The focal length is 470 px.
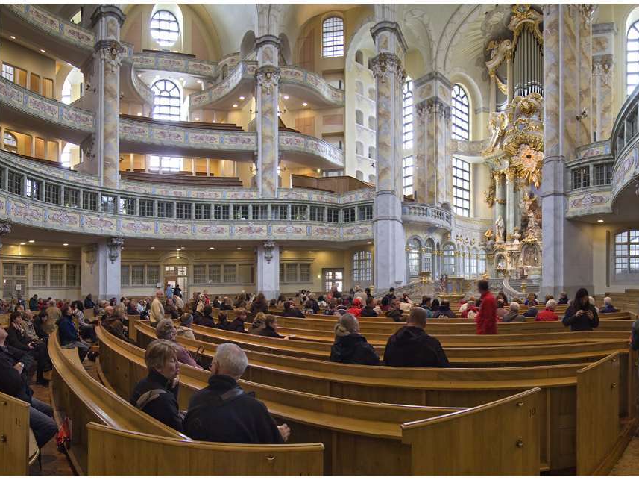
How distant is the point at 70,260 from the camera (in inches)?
976

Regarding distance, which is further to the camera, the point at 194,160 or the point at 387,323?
the point at 194,160

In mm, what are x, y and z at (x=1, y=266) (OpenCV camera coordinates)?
(-15004, 1231, 21857)

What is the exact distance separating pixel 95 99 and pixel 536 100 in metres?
26.7

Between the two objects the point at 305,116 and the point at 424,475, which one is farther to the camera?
the point at 305,116

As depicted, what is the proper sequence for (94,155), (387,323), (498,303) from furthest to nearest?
(94,155) → (498,303) → (387,323)

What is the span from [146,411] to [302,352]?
2.97m

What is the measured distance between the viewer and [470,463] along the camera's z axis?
9.08ft

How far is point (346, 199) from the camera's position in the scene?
27834 millimetres

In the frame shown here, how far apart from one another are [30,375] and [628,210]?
19.3 metres

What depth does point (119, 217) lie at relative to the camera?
22729 millimetres

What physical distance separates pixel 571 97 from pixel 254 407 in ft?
71.5

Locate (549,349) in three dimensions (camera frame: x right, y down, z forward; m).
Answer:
(2.69, 1.28, 5.56)

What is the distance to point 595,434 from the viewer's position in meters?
4.03

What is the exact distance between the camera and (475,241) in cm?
3461

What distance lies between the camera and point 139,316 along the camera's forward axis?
12995 mm

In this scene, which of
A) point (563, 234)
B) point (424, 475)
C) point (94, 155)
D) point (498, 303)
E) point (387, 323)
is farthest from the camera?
point (94, 155)

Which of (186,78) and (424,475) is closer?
(424,475)

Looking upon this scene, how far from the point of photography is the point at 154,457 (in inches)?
91.4

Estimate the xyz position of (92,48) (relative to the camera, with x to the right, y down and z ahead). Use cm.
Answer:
(-1183, -992, 2416)

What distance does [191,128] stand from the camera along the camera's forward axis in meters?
27.2

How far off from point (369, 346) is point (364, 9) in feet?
110

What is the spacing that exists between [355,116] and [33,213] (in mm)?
23397
